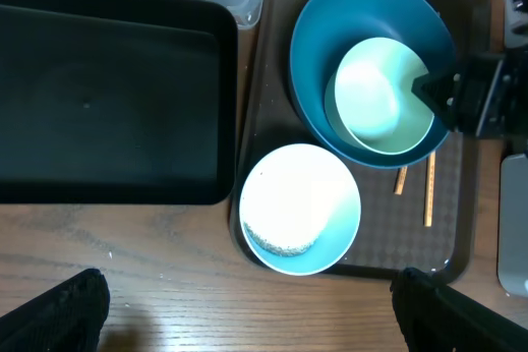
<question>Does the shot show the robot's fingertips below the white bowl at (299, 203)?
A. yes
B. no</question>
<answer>A. yes</answer>
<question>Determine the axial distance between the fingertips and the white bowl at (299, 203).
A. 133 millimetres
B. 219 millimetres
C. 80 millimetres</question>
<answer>B. 219 millimetres</answer>
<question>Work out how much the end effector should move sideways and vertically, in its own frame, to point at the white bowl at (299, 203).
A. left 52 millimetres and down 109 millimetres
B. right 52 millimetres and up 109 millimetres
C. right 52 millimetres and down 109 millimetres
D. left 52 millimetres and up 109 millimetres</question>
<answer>C. right 52 millimetres and down 109 millimetres</answer>
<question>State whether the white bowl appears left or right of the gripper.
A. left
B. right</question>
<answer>B. right</answer>
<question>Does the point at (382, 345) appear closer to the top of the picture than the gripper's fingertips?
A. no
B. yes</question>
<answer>A. no</answer>
